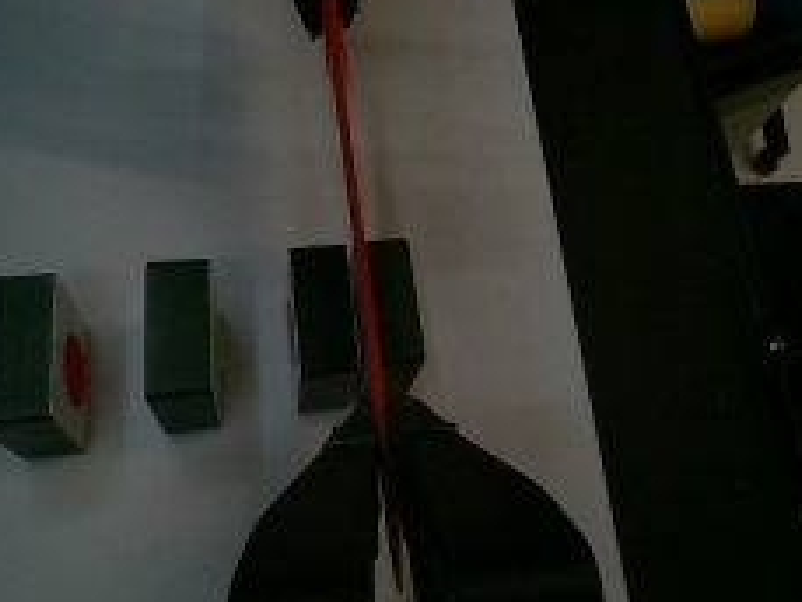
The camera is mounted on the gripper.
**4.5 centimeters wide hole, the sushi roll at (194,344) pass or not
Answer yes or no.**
yes

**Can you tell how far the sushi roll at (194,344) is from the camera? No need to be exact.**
around 6 inches

